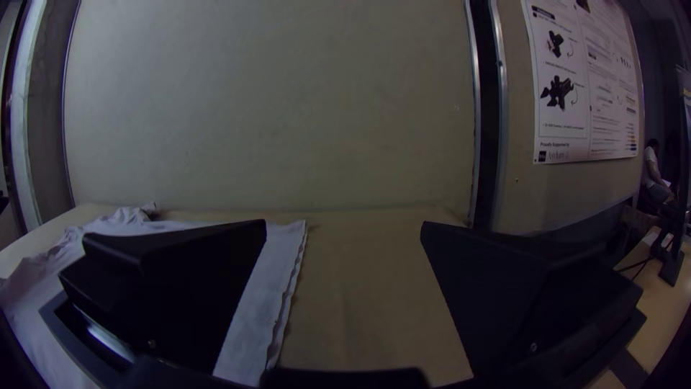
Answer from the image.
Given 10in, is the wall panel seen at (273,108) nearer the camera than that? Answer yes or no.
No.
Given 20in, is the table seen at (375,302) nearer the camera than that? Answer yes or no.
Yes.
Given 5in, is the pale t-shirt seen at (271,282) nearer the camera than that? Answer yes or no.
No.
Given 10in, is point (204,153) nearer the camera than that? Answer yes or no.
No.
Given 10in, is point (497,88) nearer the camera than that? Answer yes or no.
No.
